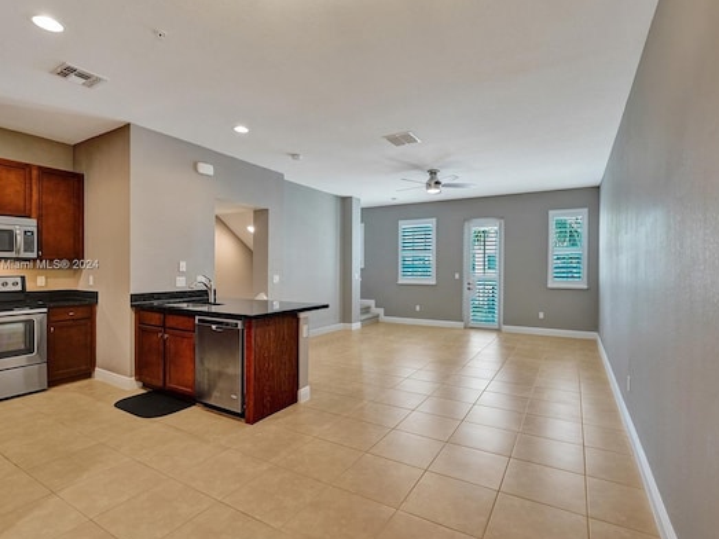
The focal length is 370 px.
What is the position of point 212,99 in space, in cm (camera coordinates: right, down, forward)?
(-134, -156, 337)

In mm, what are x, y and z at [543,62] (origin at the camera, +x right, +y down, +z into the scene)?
(1364, -1531, 2693)

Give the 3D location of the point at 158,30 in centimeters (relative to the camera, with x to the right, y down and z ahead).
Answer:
(-131, -156, 240)

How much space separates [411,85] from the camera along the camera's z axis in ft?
10.00

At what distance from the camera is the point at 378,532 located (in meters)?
1.91

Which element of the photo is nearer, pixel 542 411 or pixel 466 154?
pixel 542 411

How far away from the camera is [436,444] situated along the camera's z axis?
9.39 ft

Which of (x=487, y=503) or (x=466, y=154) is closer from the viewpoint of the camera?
(x=487, y=503)

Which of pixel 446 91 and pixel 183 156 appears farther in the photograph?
pixel 183 156

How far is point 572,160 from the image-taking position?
202 inches

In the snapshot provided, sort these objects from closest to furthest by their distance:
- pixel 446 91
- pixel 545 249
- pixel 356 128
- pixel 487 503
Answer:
pixel 487 503 → pixel 446 91 → pixel 356 128 → pixel 545 249

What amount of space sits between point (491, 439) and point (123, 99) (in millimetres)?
4369

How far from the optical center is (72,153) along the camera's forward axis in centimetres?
465

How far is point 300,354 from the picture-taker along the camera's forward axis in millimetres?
3722

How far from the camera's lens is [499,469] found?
252cm

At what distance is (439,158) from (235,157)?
2833mm

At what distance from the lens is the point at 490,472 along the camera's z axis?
2.49 meters

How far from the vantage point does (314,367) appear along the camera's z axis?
501 centimetres

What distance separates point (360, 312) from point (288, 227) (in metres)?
3.29

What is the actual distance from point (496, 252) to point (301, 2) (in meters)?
6.75

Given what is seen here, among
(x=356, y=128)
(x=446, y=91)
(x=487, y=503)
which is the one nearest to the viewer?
(x=487, y=503)

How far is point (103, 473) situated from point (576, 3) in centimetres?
412

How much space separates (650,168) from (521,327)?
581 cm
